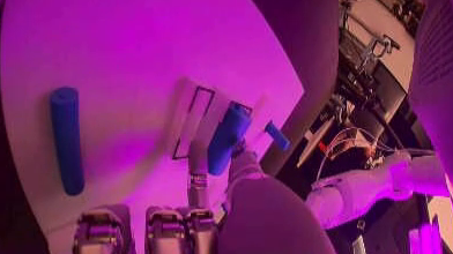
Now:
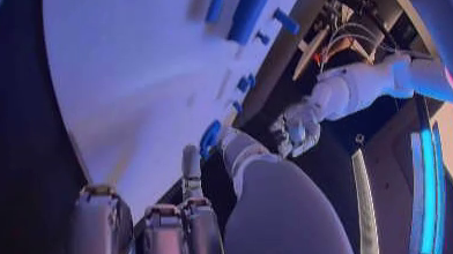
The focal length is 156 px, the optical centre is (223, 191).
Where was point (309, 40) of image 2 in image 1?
[315, 129]
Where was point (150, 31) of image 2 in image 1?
[118, 171]
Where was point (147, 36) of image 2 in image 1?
[114, 175]
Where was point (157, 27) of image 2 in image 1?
[124, 167]
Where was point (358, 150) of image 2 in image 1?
[359, 237]
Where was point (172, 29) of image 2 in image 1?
[141, 166]
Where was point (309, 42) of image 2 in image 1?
[315, 130]
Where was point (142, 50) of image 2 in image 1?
[111, 185]
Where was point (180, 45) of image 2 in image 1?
[153, 176]
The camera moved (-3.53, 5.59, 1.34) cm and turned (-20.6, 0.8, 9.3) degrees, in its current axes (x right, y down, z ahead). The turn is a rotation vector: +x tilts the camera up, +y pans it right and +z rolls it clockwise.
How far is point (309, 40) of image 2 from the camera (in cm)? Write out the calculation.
Same point in image 1: (315, 129)
Lens distortion: too large to triangulate
Depth by eye ≈ 115.2 cm
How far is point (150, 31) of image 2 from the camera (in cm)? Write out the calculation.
Same point in image 1: (118, 171)
Lens distortion: too large to triangulate
Depth by eye ≈ 8.0 cm
